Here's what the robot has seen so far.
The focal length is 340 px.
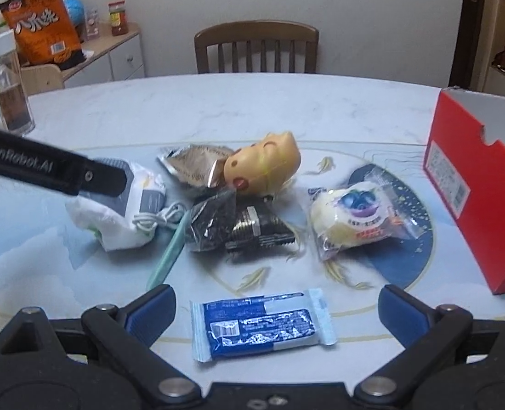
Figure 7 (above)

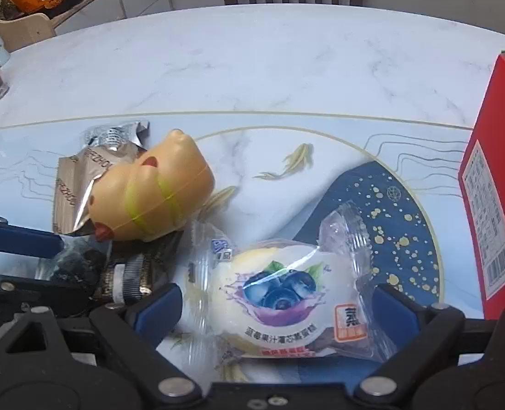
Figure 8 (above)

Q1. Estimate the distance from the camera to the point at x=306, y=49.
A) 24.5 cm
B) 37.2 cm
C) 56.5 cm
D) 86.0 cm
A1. B

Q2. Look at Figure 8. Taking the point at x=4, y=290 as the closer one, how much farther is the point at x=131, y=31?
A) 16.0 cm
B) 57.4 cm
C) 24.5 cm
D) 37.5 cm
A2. D

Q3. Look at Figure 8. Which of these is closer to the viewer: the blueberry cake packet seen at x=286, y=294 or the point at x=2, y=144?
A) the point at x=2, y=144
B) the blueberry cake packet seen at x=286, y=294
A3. B

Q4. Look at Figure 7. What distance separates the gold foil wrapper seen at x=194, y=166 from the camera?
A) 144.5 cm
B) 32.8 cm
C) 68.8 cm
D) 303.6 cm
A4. B

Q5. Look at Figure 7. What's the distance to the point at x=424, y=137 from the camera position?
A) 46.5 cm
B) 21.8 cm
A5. A

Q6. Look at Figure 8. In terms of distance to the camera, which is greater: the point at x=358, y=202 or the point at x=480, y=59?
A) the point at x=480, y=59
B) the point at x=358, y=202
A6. A

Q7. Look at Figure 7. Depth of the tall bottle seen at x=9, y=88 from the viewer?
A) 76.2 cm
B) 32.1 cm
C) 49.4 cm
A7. C

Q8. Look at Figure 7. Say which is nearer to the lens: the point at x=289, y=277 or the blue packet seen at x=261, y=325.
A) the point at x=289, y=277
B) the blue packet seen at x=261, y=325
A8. B

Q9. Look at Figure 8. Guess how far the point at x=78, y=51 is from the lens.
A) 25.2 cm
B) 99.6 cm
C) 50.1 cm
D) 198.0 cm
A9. C

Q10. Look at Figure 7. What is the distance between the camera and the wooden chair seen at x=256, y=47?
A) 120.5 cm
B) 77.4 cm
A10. A

